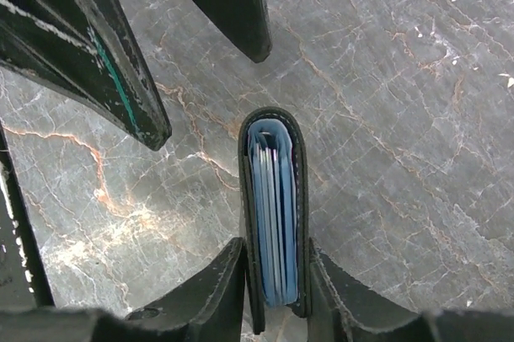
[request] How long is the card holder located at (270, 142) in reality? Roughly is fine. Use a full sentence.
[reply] At its longest, the card holder located at (270, 142) measures roughly 0.07m.
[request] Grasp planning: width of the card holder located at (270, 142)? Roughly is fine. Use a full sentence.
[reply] The span of the card holder located at (270, 142) from edge to edge is 0.02m.
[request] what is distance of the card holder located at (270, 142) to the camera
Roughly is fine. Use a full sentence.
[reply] In camera coordinates, the card holder located at (270, 142) has a depth of 0.13m.
